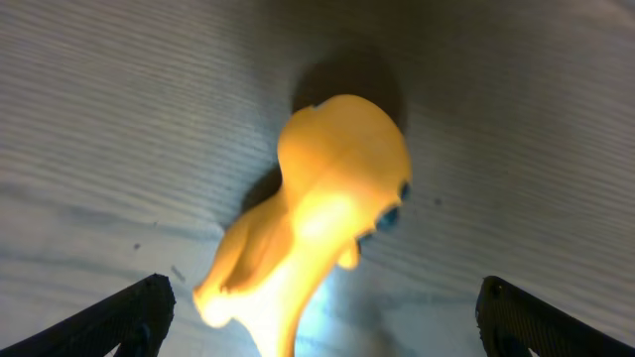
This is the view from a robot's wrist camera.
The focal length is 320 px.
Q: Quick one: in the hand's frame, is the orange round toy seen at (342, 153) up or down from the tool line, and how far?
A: 2.2 cm up
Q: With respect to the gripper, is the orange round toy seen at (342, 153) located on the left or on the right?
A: right
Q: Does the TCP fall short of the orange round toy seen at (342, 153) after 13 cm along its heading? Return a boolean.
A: false
